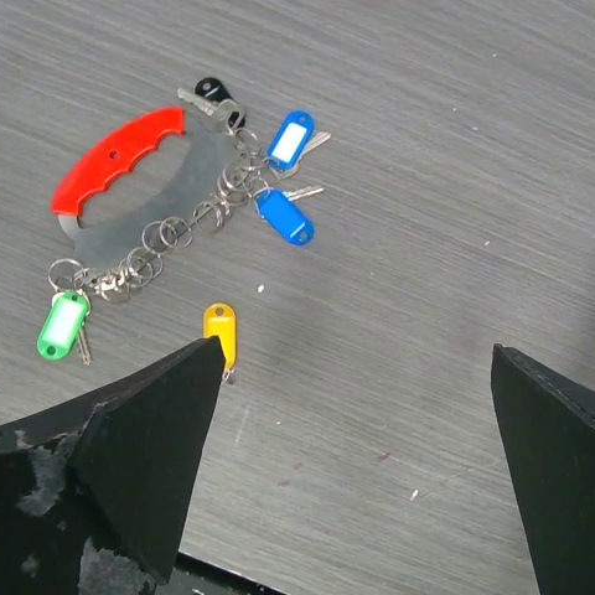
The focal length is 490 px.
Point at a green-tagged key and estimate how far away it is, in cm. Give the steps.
Pixel: (70, 309)
Edge pixels: (46, 358), (77, 292)
Size in pixels = √((77 − 46)² + (358 − 292)²) = 73 px
Actual size ≈ 5.0 cm
Distance from the camera = focal length × actual size ÷ size in pixels = 490 × 5.0 ÷ 73 = 33.6 cm
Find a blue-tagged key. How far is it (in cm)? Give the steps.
Pixel: (284, 151)
Edge pixels: (276, 167), (305, 112)
Size in pixels = √((305 − 276)² + (167 − 112)²) = 62 px
Actual size ≈ 4.8 cm
Distance from the camera = focal length × actual size ÷ size in pixels = 490 × 4.8 ÷ 62 = 37.9 cm
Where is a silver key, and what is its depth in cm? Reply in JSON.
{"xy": [317, 139], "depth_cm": 36.4}
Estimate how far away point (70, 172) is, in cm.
34.2
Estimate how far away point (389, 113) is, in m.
0.371
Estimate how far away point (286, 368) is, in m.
0.349
